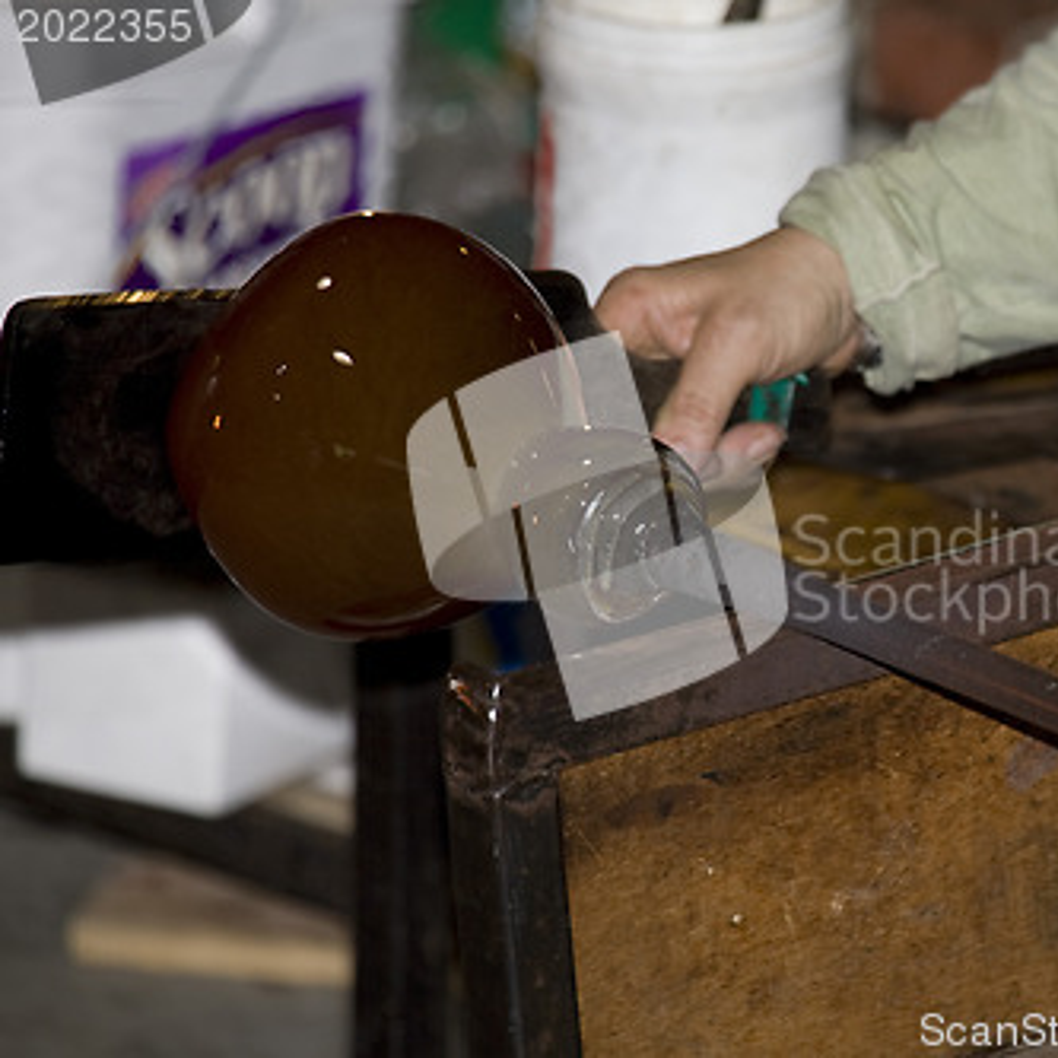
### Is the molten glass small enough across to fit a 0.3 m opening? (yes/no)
Yes.

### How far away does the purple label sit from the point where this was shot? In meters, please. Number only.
1.95

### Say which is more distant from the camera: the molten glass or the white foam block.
white foam block

